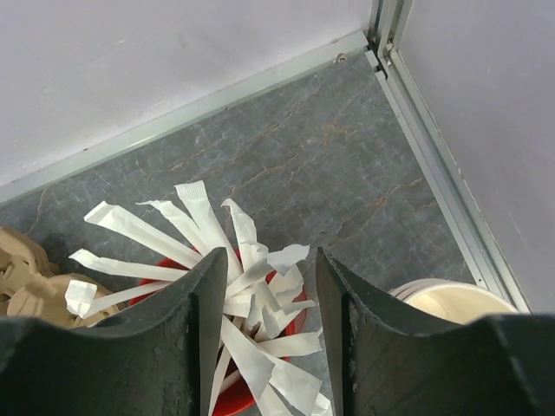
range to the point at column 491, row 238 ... 0.373 meters
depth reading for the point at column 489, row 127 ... 0.300 meters
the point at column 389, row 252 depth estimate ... 0.346 meters
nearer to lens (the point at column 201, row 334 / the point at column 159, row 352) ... The point at column 159, row 352
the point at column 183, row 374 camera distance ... 0.077 meters
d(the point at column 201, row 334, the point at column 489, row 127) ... 0.314 meters
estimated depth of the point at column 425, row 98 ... 0.391 meters
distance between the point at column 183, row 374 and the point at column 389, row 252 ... 0.303 meters
